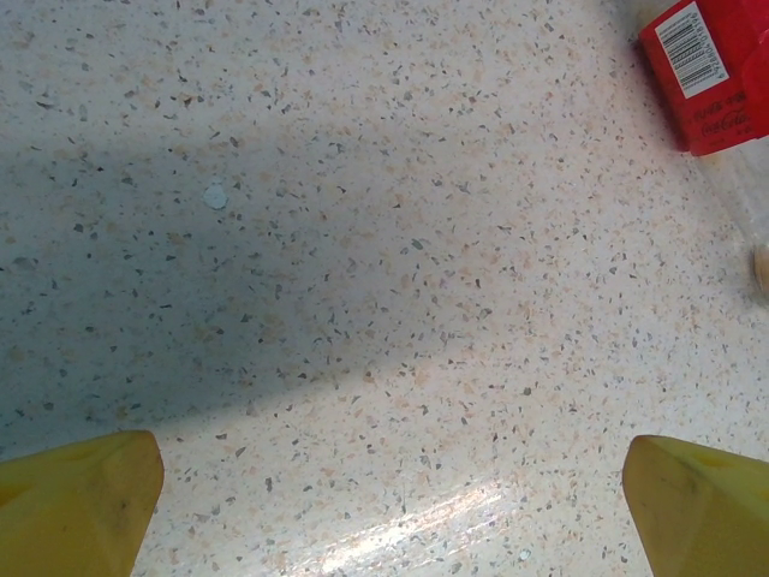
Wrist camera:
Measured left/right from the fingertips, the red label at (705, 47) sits 133 mm right.
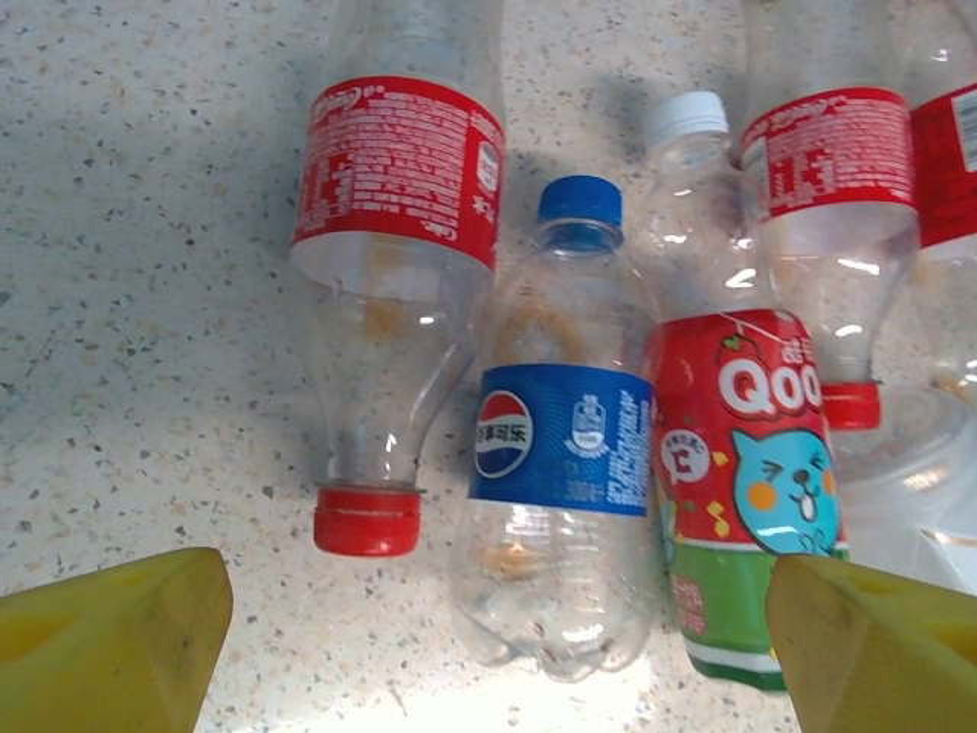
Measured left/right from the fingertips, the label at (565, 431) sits 19 mm right.
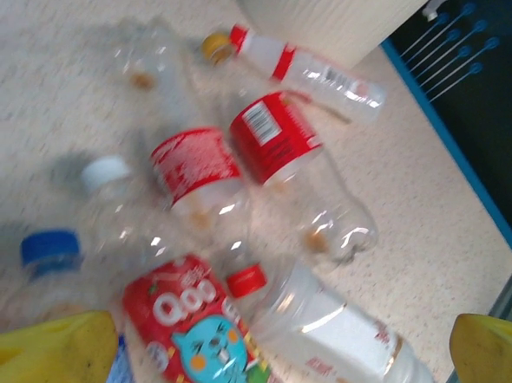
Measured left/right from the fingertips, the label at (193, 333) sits 51 mm left.
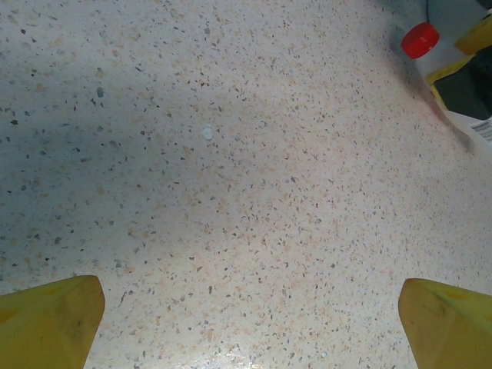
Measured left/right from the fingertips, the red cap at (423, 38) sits 174 mm right.
